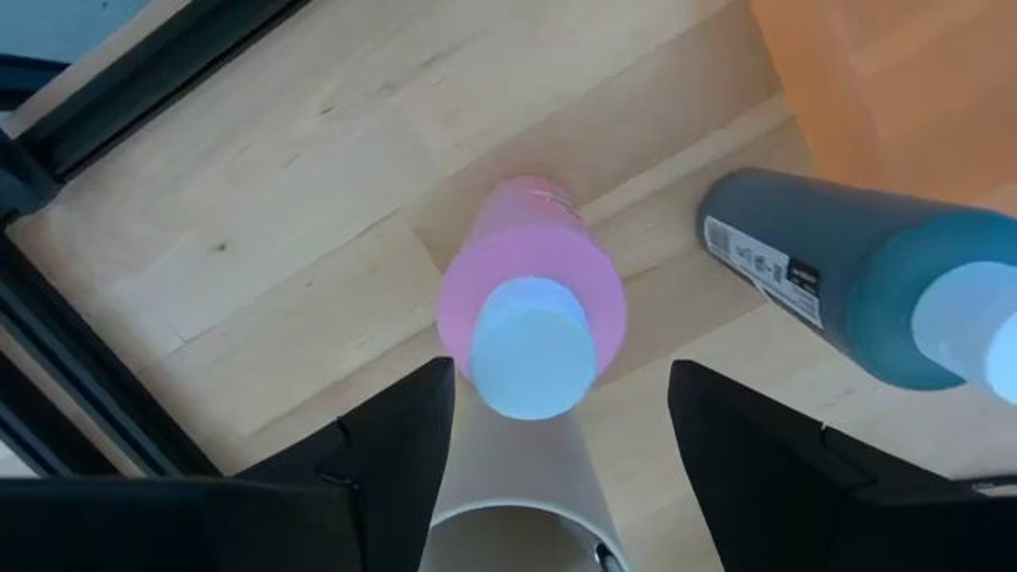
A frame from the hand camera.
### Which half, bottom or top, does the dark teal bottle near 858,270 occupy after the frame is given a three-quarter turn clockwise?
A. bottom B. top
B

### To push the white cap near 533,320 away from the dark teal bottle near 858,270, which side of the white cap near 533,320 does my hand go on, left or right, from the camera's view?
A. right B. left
A

